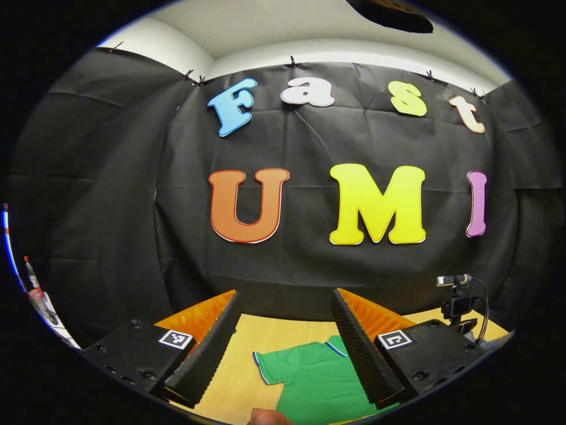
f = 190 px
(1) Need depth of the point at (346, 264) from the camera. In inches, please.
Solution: Roughly 21.1 in from the viewpoint.
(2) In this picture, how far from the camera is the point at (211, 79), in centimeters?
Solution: It's roughly 83.4 cm from the lens.
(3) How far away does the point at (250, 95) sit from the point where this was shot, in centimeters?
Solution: The depth is 74.2 cm.
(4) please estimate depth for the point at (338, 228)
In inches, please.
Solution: Roughly 21.7 in.
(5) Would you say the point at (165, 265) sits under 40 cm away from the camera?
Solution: no
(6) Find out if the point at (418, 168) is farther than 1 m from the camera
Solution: no
